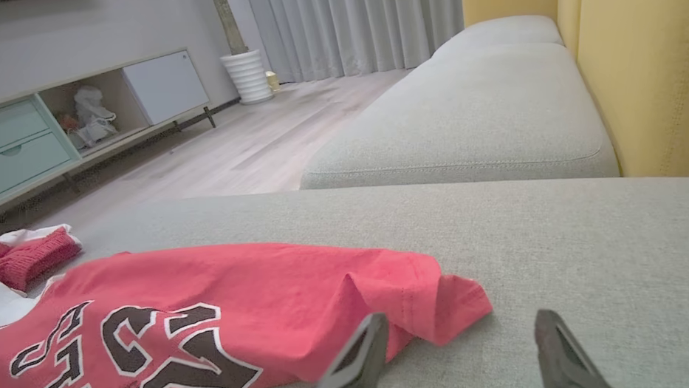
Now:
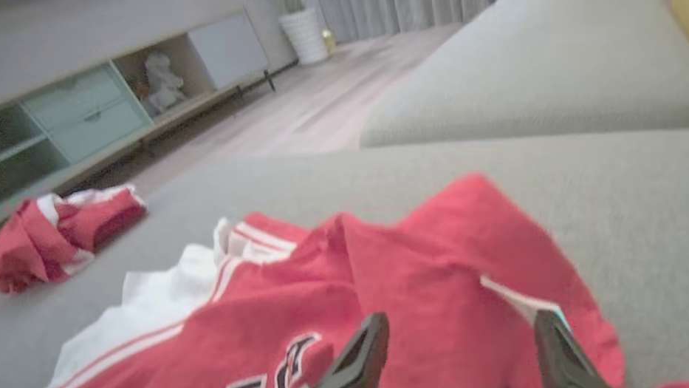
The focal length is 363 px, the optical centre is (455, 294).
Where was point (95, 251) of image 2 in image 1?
[27, 290]
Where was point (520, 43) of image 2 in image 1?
[449, 99]
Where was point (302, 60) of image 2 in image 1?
[244, 99]
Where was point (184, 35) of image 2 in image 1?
[118, 71]
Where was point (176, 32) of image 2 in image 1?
[111, 67]
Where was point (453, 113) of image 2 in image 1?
[388, 159]
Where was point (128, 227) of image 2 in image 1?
[61, 266]
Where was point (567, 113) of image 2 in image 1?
[486, 162]
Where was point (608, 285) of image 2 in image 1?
[496, 304]
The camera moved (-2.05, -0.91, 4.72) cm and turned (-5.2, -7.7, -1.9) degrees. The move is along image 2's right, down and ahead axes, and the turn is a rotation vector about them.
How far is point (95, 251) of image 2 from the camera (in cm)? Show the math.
Match in image 1: (27, 290)
Lens distortion: too large to triangulate
Depth by eye ≈ 37.6 cm
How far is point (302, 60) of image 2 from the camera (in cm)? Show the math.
Match in image 1: (244, 99)
Lens distortion: small
With the camera's turn undone = (244, 99) rotated by (5.2, 7.7, 1.9) degrees = (303, 63)
Parallax in y = 63 - 60 = 3 px, too small to triangulate
Depth by eye ≈ 308.1 cm
